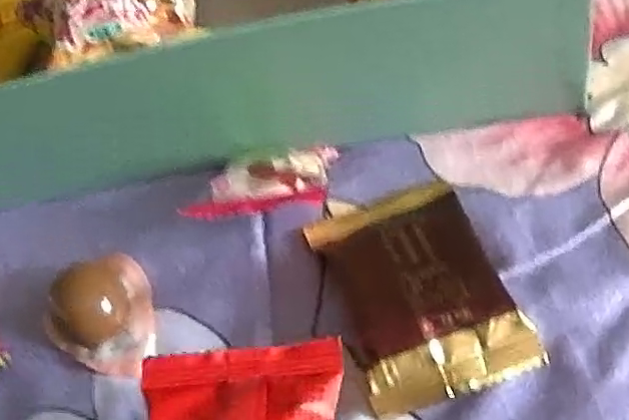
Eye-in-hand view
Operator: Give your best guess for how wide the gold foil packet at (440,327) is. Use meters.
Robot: 0.04
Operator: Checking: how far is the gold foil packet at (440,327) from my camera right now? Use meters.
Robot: 0.19
